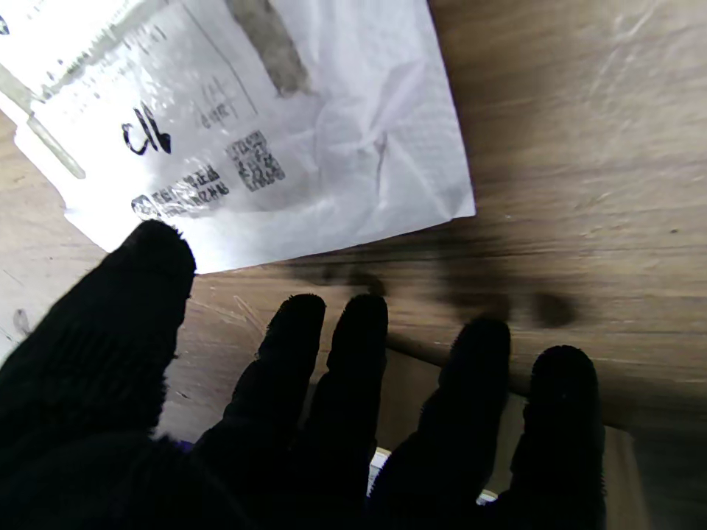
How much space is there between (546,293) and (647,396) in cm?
7.0

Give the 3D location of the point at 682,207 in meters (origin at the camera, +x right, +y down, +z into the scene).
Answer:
(0.081, -0.014, 0.105)

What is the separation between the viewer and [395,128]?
4.21 inches

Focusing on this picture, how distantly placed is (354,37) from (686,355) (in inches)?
5.76

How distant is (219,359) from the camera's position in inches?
10.03

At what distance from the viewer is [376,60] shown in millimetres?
94

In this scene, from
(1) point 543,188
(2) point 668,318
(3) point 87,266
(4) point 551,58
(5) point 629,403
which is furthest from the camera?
(3) point 87,266

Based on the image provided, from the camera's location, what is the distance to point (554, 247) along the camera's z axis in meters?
0.124

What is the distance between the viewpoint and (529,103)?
9.7cm

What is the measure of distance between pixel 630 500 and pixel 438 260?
0.124 m

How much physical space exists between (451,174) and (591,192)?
0.116ft

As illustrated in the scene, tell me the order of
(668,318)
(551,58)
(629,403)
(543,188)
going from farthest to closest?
1. (629,403)
2. (668,318)
3. (543,188)
4. (551,58)

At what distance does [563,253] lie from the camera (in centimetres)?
12.5

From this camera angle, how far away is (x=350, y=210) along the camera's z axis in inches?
5.10

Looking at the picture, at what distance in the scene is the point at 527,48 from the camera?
0.089 m

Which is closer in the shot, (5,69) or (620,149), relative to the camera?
(620,149)

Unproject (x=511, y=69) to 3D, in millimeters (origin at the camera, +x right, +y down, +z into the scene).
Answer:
(35, -43, 92)

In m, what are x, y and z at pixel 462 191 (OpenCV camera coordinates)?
(0.030, -0.021, 0.117)

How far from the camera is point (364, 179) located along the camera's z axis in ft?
0.394

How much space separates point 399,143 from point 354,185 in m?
0.019

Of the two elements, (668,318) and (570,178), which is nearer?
(570,178)

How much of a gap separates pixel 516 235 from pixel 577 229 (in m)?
0.015

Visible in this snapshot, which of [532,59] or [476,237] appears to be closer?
[532,59]
